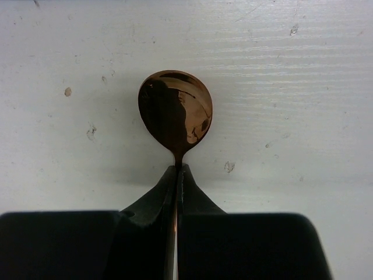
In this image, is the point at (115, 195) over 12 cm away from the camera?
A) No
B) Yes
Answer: B
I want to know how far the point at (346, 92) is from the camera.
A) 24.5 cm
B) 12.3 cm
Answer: B
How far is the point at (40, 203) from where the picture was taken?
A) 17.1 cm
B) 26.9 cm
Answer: A
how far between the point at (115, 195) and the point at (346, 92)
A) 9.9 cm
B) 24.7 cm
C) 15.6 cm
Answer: C
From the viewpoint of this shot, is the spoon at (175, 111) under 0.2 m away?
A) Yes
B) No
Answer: A
